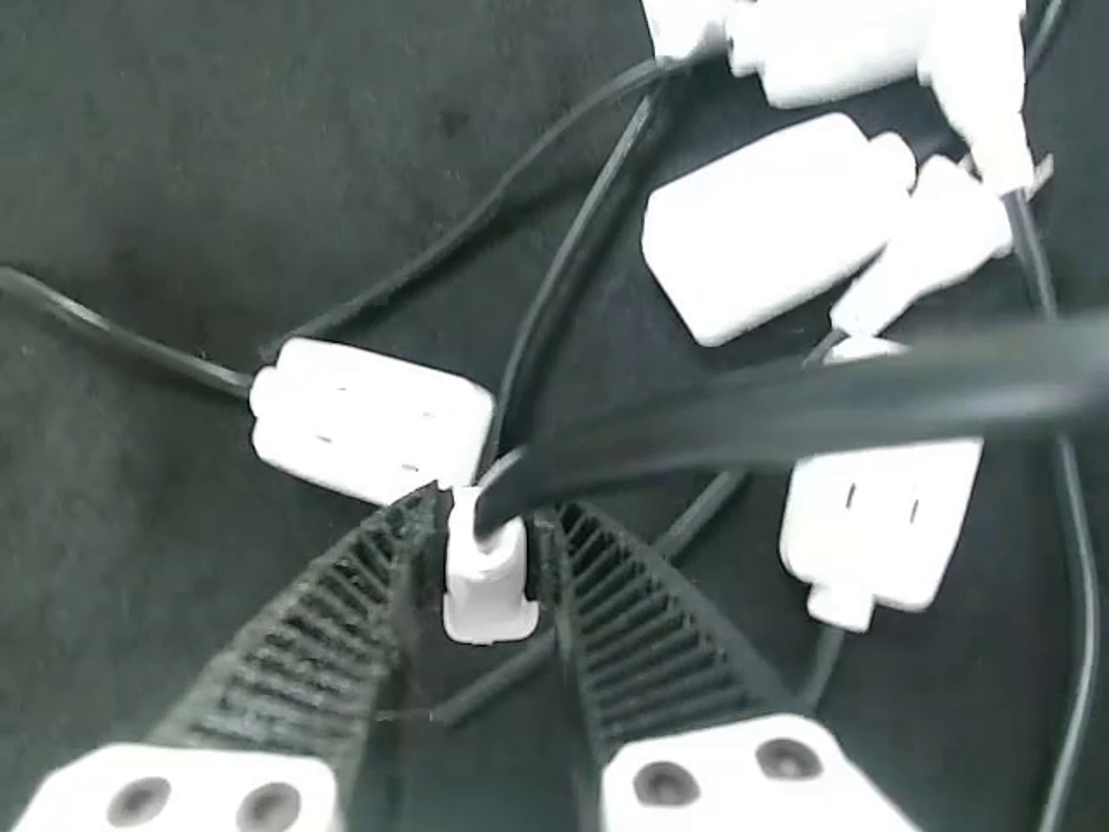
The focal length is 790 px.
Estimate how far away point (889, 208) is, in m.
0.17
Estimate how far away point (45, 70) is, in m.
0.22
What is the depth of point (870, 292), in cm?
16.9
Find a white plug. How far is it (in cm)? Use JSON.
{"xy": [486, 581], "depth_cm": 11.9}
